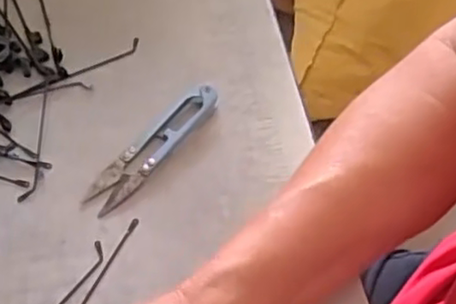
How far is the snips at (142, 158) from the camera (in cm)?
38.1
